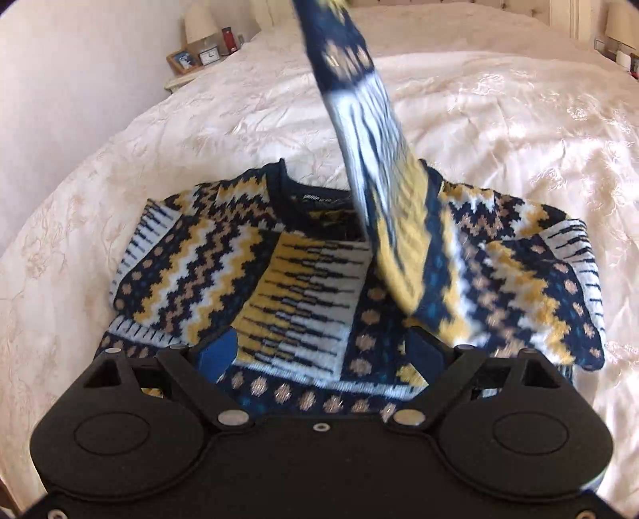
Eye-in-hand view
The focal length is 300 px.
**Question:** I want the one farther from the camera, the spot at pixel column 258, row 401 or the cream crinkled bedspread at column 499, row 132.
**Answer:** The cream crinkled bedspread at column 499, row 132

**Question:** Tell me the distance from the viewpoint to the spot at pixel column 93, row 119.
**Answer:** Approx. 101.2 cm

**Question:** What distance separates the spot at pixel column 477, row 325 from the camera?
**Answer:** Approx. 17.3 cm

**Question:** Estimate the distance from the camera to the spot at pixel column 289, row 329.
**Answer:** Approx. 20.2 cm

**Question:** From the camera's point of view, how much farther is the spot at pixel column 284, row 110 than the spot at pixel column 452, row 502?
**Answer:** Approx. 39.0 cm

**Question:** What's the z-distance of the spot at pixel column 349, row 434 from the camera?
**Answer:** Approx. 5.3 cm

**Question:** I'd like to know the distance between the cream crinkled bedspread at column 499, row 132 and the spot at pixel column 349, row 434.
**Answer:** Approx. 37.9 cm

